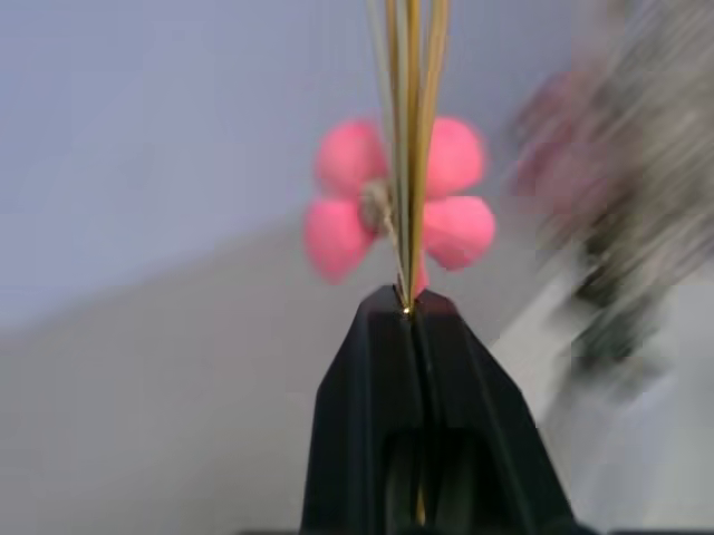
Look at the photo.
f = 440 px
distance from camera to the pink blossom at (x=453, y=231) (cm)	9.8
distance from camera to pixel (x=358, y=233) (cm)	10.3
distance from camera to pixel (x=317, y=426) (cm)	6.4
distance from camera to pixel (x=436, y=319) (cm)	8.0
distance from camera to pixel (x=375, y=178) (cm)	10.1
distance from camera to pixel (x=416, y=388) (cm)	6.6
